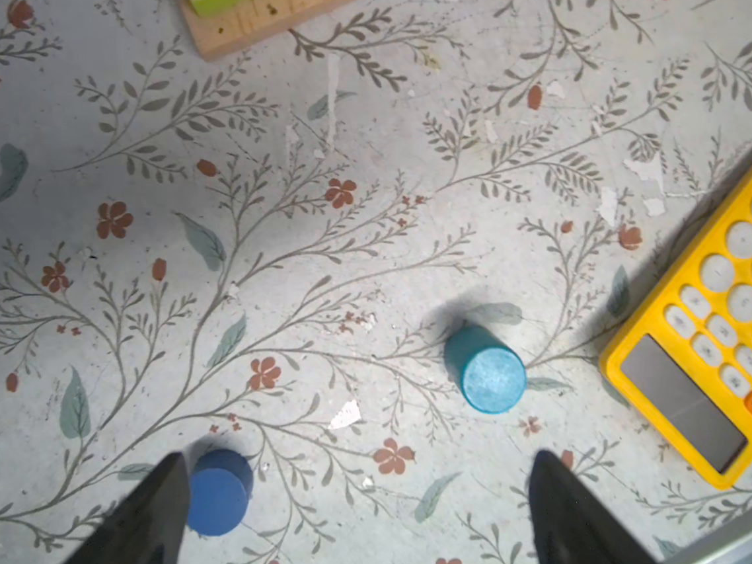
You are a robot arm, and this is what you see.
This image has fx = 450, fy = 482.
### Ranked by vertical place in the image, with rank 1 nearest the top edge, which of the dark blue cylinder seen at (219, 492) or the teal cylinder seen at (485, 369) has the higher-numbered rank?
the dark blue cylinder

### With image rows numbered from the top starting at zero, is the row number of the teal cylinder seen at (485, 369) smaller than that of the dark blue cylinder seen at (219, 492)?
yes

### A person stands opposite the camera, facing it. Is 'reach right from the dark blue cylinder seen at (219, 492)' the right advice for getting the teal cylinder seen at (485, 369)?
no

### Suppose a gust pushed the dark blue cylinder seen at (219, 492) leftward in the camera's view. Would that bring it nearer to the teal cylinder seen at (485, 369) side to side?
no

